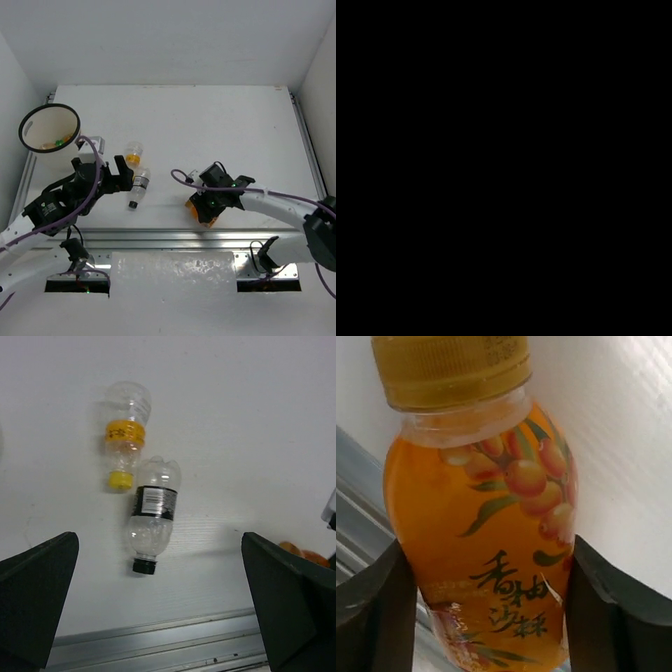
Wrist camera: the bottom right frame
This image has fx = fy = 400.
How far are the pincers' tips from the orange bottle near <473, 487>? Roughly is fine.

5 centimeters

